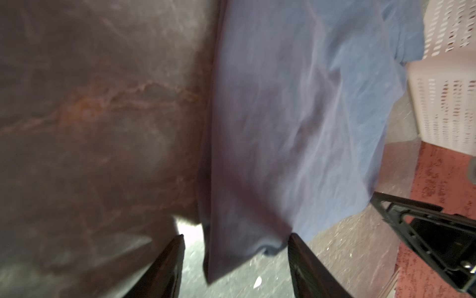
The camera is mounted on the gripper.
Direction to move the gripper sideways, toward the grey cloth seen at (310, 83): right.
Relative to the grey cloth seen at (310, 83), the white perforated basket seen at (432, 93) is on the right in the image.
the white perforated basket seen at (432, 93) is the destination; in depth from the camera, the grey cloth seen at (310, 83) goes farther
